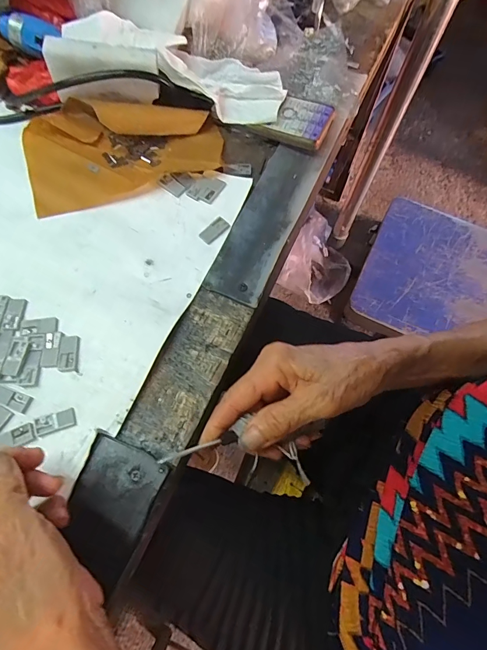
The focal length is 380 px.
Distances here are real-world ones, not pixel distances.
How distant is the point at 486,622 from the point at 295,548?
0.162 m

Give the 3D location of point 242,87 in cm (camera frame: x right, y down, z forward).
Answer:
(-0.1, -25.5, 41.4)

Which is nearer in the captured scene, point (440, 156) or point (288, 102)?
point (288, 102)

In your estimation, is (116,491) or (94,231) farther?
(94,231)

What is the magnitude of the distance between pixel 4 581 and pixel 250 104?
1.431ft

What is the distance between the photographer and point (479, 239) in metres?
1.059

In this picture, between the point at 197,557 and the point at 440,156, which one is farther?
the point at 440,156

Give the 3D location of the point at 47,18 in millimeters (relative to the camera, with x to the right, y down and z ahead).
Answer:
(-228, -356, 448)

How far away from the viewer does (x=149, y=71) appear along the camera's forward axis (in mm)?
374

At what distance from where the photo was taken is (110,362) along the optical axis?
0.301 meters

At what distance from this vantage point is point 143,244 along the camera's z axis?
0.356m

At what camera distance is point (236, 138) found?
41.4 centimetres

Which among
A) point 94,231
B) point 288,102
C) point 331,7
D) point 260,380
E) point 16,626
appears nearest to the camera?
point 16,626

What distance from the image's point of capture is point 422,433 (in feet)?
0.946

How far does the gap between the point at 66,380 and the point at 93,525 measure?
4.15 inches

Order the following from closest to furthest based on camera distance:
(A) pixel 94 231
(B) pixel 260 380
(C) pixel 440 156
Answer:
(B) pixel 260 380 < (A) pixel 94 231 < (C) pixel 440 156

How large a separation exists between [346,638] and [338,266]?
2.957ft

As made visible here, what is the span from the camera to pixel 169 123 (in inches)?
16.02

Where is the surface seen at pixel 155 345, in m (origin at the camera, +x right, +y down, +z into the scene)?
(-0.070, 0.016, 0.306)

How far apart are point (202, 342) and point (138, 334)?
52 mm

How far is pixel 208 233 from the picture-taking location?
0.360 m

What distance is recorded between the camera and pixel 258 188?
38.4cm

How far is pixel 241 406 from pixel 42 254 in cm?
23.6
